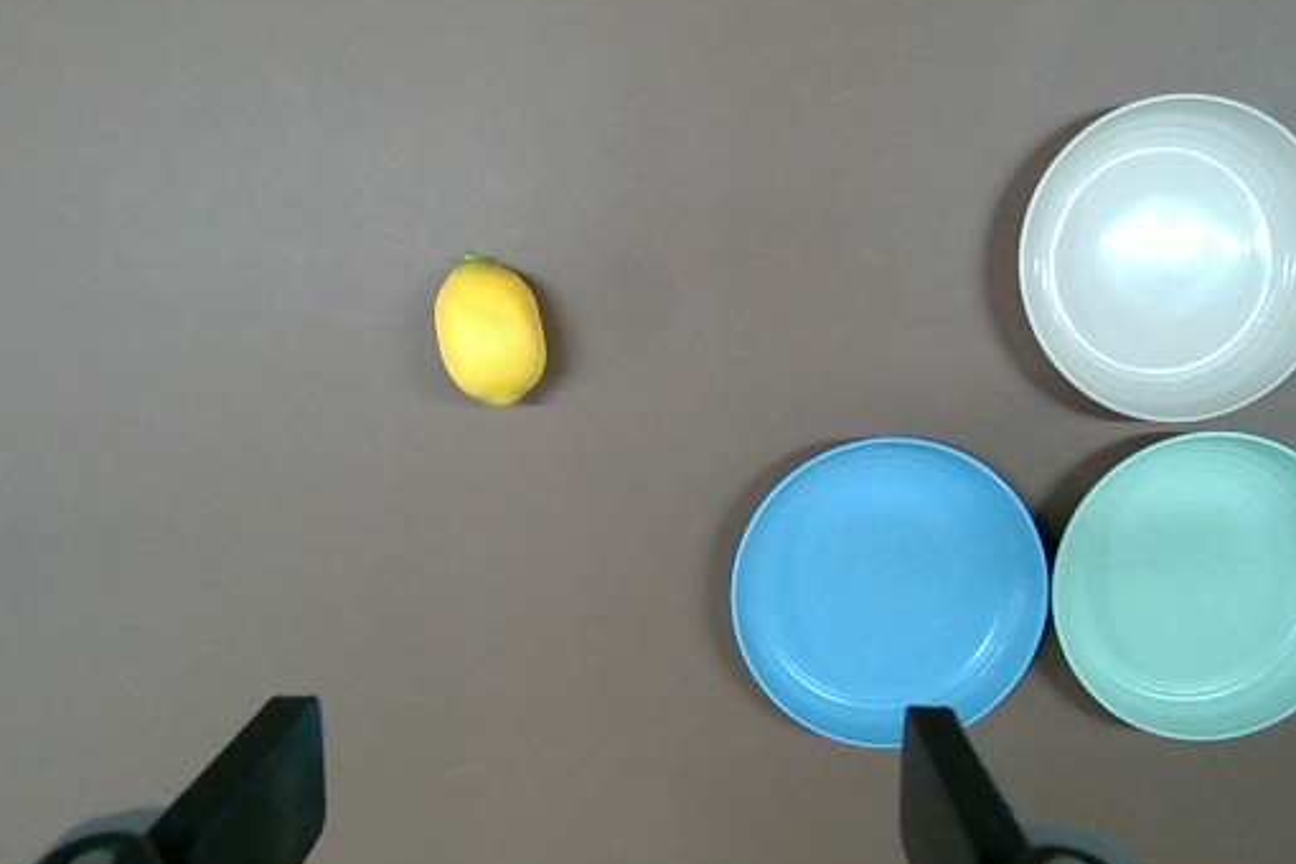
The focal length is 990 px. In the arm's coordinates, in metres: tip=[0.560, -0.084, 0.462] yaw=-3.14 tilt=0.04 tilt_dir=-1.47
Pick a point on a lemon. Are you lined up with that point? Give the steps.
Lemon: at (491, 331)
Going straight down, the gripper lands at: (664, 441)
Offset right in the picture ≈ -0.097 m
Offset up in the picture ≈ 0.071 m
Picture right, in the arm's axes = (cos(yaw), sin(yaw)) = (cos(-3.14), sin(-3.14)) = (-1.000, -0.002)
Picture up, in the arm's axes = (-sin(yaw), cos(yaw)) = (0.002, -1.000)
Move = offset right × picture right + offset up × picture up = -0.097 × (-1.000, -0.002) + 0.071 × (0.002, -1.000) = (0.097, -0.071) m
Goal = tip + move = (0.560, -0.084) + (0.097, -0.071) = (0.657, -0.155) m
Distance to move = √(0.097² + (-0.071)²) = 0.120 m
Lined up (within 0.02 m)? 0.120 ≥ 0.02, so no
